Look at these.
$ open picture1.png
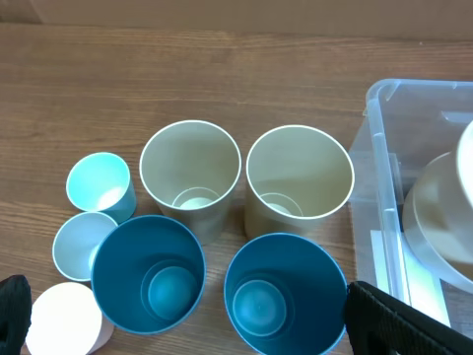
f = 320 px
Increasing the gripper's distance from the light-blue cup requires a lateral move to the right.
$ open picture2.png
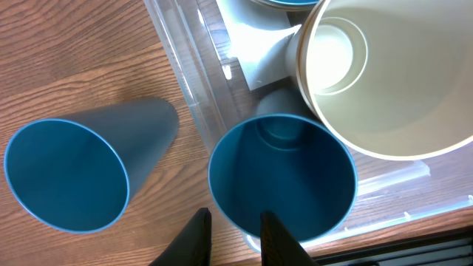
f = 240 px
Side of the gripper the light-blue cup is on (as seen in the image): left
